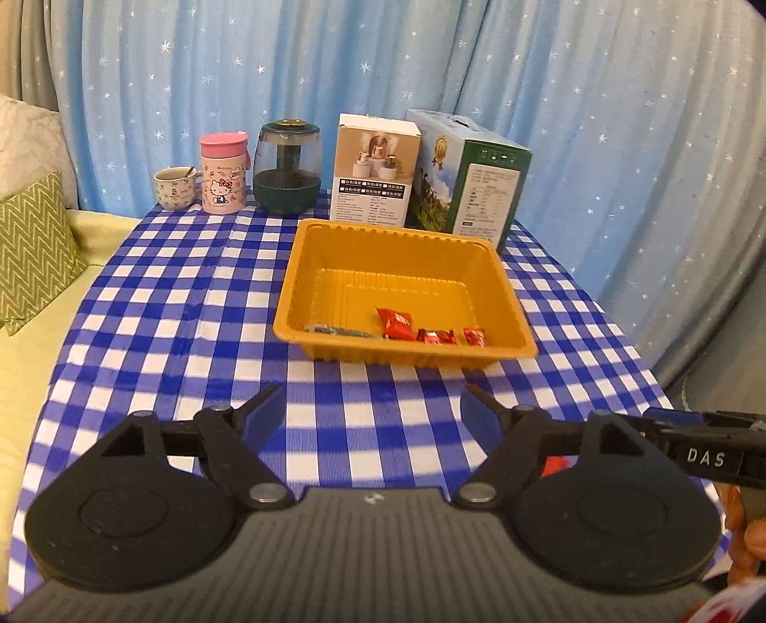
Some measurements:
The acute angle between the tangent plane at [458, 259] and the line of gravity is 11°.
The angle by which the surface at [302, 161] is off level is 83°.
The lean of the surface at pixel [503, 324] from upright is 13°.
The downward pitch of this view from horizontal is 41°.
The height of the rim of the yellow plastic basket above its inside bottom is 2.6 inches.
